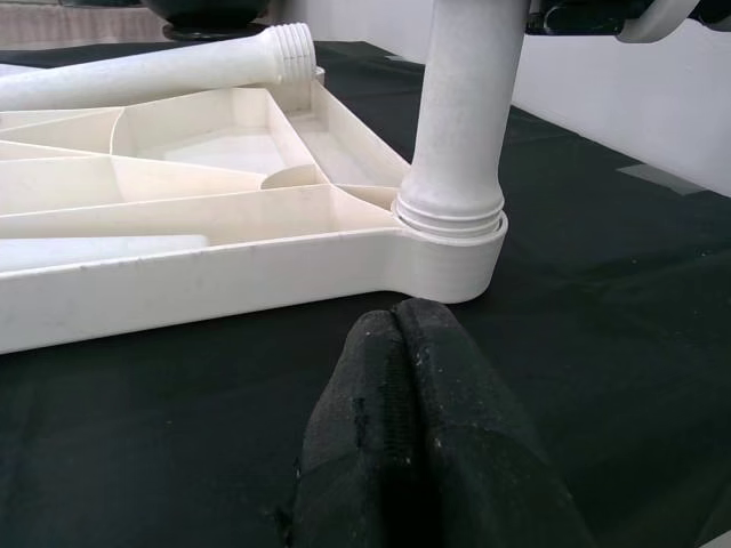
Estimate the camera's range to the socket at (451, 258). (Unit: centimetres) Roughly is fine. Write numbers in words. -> twenty-two centimetres
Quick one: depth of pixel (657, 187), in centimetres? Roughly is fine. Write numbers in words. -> thirty-eight centimetres
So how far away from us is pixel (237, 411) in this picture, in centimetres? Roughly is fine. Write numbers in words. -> seventeen centimetres
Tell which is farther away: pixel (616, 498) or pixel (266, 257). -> pixel (266, 257)
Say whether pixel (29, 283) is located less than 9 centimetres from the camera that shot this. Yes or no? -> no
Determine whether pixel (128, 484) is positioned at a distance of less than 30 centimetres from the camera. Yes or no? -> yes
